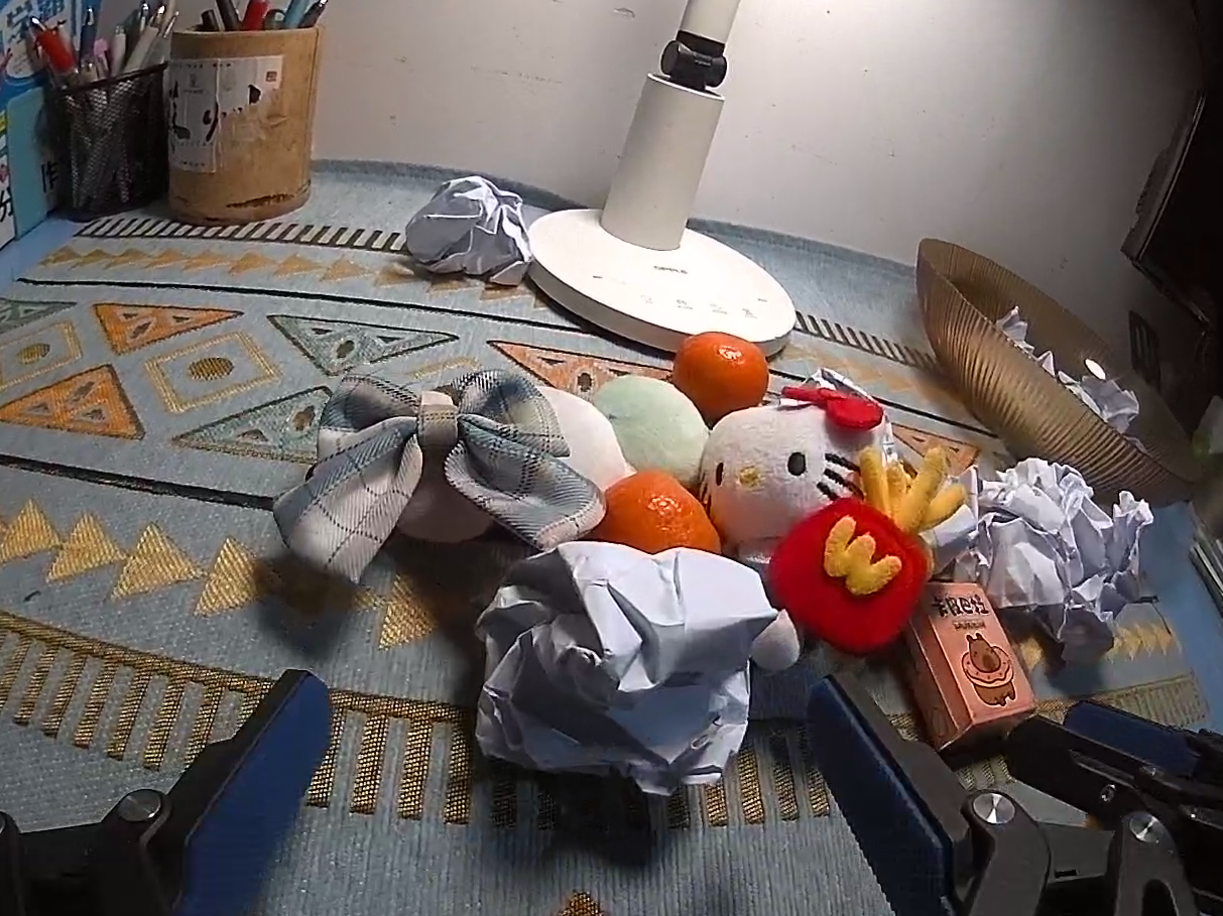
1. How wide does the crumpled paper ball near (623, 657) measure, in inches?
about 2.4 in
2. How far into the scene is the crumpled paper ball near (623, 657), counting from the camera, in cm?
about 10.2 cm
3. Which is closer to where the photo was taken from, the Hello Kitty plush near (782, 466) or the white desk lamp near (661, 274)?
the Hello Kitty plush
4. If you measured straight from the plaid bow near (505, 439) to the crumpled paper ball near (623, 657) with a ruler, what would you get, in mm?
about 71 mm
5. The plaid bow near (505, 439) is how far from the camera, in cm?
about 15.4 cm
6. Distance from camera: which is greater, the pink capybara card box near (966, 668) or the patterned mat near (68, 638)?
the pink capybara card box
